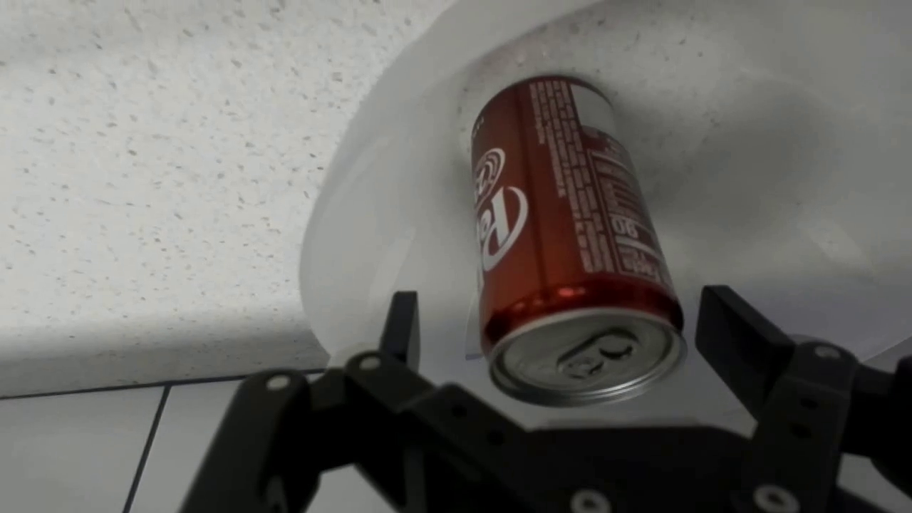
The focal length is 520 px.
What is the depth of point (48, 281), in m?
0.279
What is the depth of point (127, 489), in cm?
33.1
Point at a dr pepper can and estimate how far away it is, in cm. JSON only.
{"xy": [563, 199], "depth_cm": 15.1}
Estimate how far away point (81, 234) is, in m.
0.252
